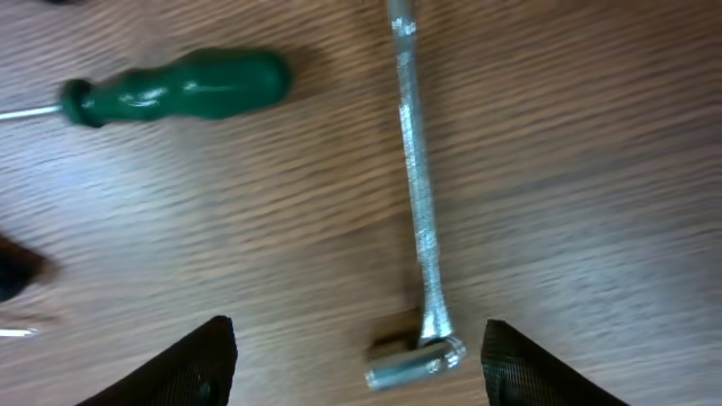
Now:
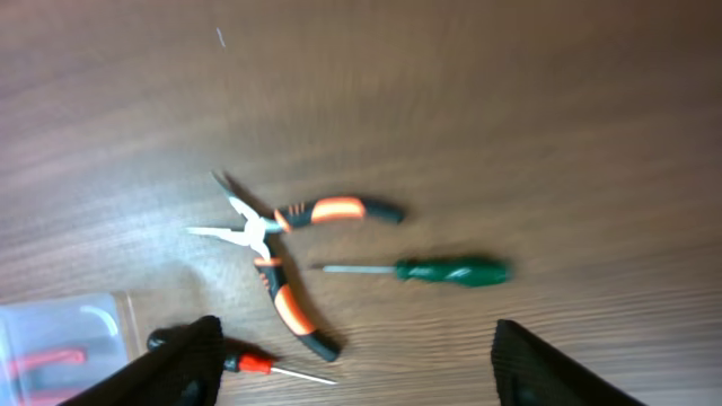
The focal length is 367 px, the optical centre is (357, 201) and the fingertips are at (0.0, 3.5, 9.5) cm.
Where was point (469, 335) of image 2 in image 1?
[250, 215]
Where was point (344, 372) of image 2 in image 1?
[56, 310]
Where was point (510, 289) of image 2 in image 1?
[308, 116]
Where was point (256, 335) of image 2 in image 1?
out of view
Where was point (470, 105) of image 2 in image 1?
out of view
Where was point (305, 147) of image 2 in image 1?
out of view
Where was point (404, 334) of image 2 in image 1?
[139, 230]
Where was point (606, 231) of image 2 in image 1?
out of view
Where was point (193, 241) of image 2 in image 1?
out of view
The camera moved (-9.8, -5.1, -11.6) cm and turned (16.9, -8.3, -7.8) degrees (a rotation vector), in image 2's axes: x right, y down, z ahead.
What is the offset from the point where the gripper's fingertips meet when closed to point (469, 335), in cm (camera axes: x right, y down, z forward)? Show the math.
In image 1: (250, 215)
Lens distortion: small
Corrected for the turn = (250, 215) rotated by (-16.9, 8.3, 7.8) degrees = (294, 314)
Shift in x = 294 - 469 = -175 px
Pixels from centre = 294 - 357 = -63 px
Depth = (focal length * move right - pixels from centre * move ahead) / shift = (367 * (-9.8) - (-63) * (-11.6)) / (-175) = (-3596.6 - 730.8) / (-175) = -4327.4 / (-175) = 24.7 cm
Right of the camera = (x - centre x) * depth / focal length = (469 - 357) * 24.7 / 367 = 7.5 cm
Down from the camera = (y - centre y) * depth / focal length = (335 - 201) * 24.7 / 367 = 9.0 cm
Offset = (right, down, depth) - fingertips = (7.5, 9.0, 24.7) - (0.0, 3.5, 9.5) = (7.5, 5.5, 15.2) cm
If I closed now, would that point be between the fingertips? no
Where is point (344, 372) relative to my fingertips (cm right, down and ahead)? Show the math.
In image 1: (56, 310)
Lens distortion: small
Corrected for the turn = (56, 310) rotated by (-16.9, 8.3, 7.8) degrees = (89, 381)
Shift in x = 89 - 344 = -255 px
Pixels from centre = 89 - 357 = -268 px
Depth = (focal length * move right - pixels from centre * move ahead) / shift = (367 * (-9.8) - (-268) * (-11.6)) / (-255) = (-3596.6 - 3108.8) / (-255) = -6705.4 / (-255) = 26.3 cm
Right of the camera = (x - centre x) * depth / focal length = (344 - 357) * 26.3 / 367 = -0.9 cm
Down from the camera = (y - centre y) * depth / focal length = (372 - 201) * 26.3 / 367 = 12.3 cm
Offset = (right, down, depth) - fingertips = (-0.9, 12.3, 26.3) - (0.0, 3.5, 9.5) = (-0.9, 8.8, 16.8) cm
If I closed now, would that point be between the fingertips? no
